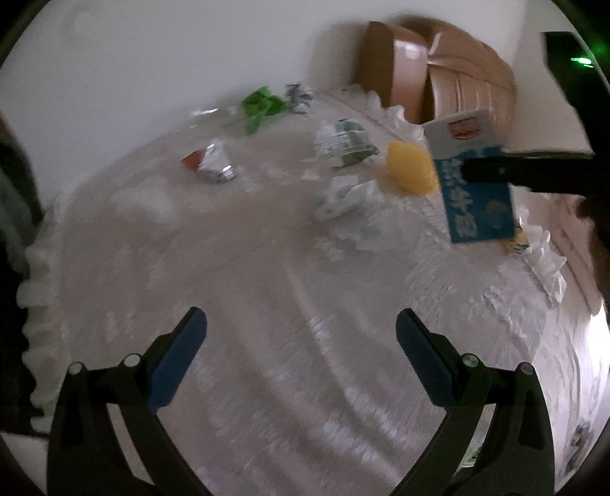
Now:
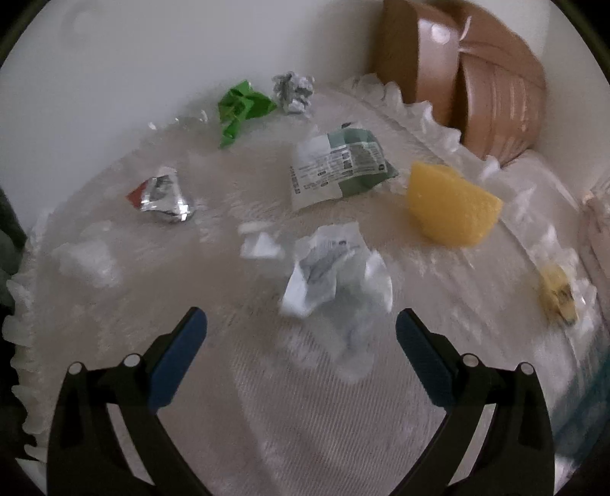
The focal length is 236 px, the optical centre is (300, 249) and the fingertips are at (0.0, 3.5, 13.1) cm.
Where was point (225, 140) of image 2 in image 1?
[251, 129]
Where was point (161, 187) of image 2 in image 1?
[215, 152]
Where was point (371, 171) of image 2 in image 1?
[362, 149]
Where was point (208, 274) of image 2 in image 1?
[256, 211]
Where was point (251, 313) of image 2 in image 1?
[292, 231]
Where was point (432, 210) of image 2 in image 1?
[403, 169]
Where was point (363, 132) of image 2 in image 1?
[355, 125]
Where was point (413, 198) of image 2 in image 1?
[391, 165]
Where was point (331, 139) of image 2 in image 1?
[336, 127]
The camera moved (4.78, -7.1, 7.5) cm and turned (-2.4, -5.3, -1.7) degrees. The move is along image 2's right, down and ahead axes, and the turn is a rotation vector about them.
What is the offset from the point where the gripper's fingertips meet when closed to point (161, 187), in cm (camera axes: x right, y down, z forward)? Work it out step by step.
Same point in image 1: (215, 152)
Lens distortion: too large to triangulate
Estimated depth: about 17.4 cm
Right of the camera: about -12.2 cm
Down from the camera: about -5.4 cm
From the fingertips = (right, down, depth) - fingertips = (-12.2, -5.4, 17.4) - (0.0, 3.5, 13.1) = (-12.2, -8.9, 4.3) cm
Between the fingers? no
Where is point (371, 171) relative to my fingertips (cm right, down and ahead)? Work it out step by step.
Same point in image 1: (362, 149)
Lens distortion: too large to triangulate
Estimated depth: about 19.4 cm
Right of the camera: about 6.2 cm
Down from the camera: about -6.9 cm
From the fingertips = (right, down, depth) - fingertips = (6.2, -6.9, 19.4) - (0.0, 3.5, 13.1) = (6.2, -10.4, 6.3) cm
Between the fingers? no
